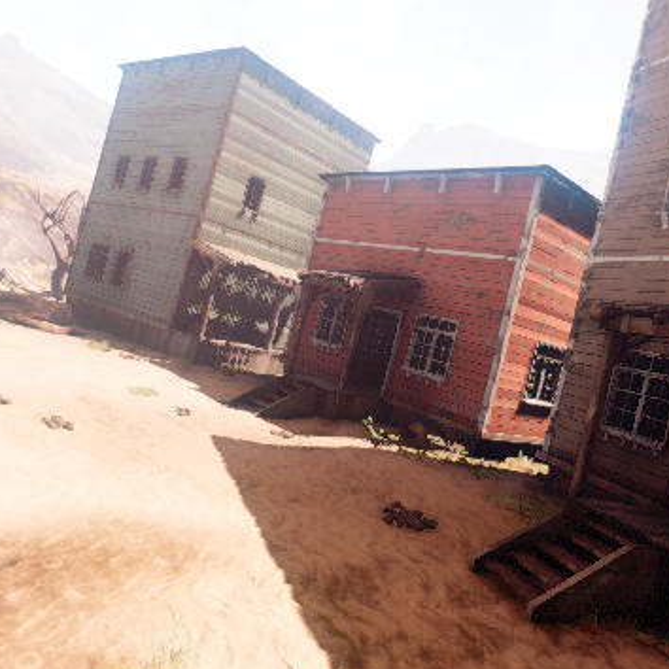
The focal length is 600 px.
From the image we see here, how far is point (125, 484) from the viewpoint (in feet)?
25.5

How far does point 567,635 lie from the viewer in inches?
252

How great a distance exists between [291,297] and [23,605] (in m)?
21.0

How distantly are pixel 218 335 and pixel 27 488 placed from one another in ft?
51.1

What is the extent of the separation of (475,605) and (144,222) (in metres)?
20.3

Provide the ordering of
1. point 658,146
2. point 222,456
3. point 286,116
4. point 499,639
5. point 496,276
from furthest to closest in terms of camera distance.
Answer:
point 286,116 → point 496,276 → point 658,146 → point 222,456 → point 499,639

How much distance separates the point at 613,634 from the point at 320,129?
2176cm

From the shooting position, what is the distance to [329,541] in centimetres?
752

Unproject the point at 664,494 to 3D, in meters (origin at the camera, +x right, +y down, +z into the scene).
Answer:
(5.20, 2.48, 9.42)

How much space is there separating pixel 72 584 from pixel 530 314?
447 inches

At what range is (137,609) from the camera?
5052mm

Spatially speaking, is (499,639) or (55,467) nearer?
(499,639)

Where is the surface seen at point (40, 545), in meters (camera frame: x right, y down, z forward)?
(-2.62, 1.87, 5.70)

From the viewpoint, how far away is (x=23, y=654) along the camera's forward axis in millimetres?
4201

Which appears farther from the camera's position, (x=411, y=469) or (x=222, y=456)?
(x=411, y=469)

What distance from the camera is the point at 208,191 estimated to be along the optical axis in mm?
21265

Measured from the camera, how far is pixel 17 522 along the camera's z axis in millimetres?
6042

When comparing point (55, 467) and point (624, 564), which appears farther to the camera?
point (55, 467)

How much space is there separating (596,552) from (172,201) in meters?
19.2

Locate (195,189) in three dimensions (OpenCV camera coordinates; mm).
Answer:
(-4928, -5246, 21690)

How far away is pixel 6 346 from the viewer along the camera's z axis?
1557 cm

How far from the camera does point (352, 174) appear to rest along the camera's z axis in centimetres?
1828

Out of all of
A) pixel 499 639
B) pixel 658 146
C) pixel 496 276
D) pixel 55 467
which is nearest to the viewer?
pixel 499 639
